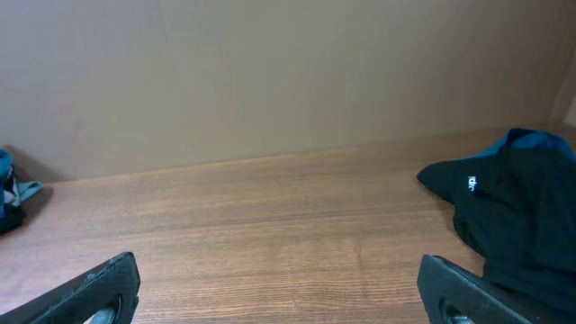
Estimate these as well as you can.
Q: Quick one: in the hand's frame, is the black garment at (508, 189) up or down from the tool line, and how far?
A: 0.112 metres down.
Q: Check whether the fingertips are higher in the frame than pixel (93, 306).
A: Yes.
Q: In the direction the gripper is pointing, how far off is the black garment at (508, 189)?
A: 0.247 metres.
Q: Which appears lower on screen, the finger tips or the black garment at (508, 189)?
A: The finger tips.
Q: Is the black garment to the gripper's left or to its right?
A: Right.
